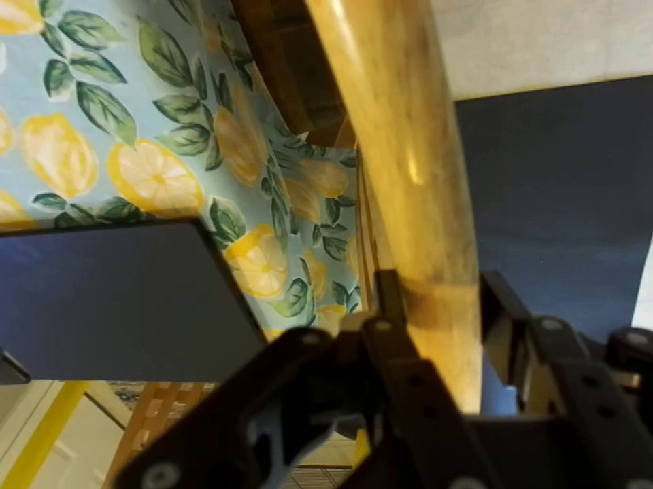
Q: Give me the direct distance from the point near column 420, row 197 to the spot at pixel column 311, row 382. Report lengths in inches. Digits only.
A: 2.3
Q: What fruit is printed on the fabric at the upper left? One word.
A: Lemons
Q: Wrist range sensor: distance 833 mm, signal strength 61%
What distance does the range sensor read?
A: The range sensor reads 833 mm.
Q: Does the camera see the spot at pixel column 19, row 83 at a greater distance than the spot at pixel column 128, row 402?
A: No.
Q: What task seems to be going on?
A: Gripping a curved wooden piece
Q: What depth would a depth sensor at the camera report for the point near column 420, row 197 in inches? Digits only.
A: 5.5
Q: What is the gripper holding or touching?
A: A curved, glossy wooden piece
